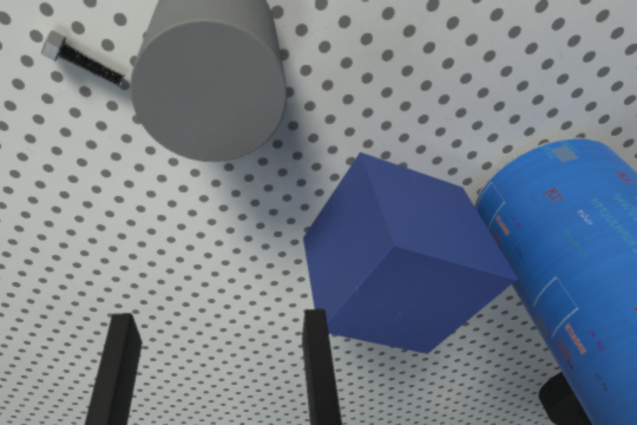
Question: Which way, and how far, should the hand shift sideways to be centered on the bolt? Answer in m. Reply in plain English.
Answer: Maybe 0.052 meters to the left.

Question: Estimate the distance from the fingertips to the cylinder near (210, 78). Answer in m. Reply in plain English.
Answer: approx 0.074 meters

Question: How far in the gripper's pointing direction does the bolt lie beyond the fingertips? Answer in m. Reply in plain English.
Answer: It's 0.080 meters.

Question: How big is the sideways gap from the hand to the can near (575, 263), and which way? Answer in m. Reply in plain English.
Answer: It comes to 0.127 meters to the right.

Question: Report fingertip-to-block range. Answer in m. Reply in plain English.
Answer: Looks like 0.071 meters.

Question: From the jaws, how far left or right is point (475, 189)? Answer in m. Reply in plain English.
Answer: My estimate is 0.120 meters to the right.

